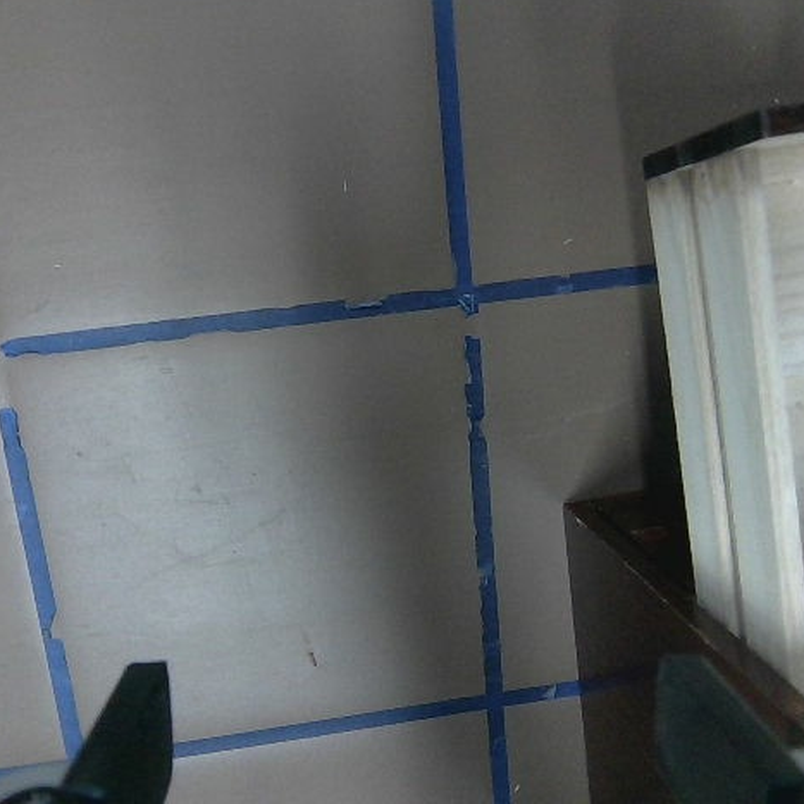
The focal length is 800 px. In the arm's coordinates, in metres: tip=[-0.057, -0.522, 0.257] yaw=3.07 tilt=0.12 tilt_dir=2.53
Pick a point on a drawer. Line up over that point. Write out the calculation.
Drawer: pixel (772, 408)
Where the gripper would land: (319, 416)
Gap right in the picture ≈ 0.142 m
Gap up in the picture ≈ 0.030 m
Picture right, in the arm's axes = (cos(yaw), sin(yaw)) = (cos(3.07), sin(3.07)) = (-0.997, 0.072)
Picture up, in the arm's axes = (-sin(yaw), cos(yaw)) = (-0.072, -0.997)
Move = gap right × picture right + gap up × picture up = 0.142 × (-0.997, 0.072) + 0.030 × (-0.072, -0.997) = (-0.144, -0.020) m
Target = tip + move = (-0.057, -0.522) + (-0.144, -0.020) = (-0.201, -0.542) m
Distance to move = √((-0.144)² + (-0.020)²) = 0.145 m
Lined up before the move (within 0.02 m)? 0.145 ≥ 0.02, so no
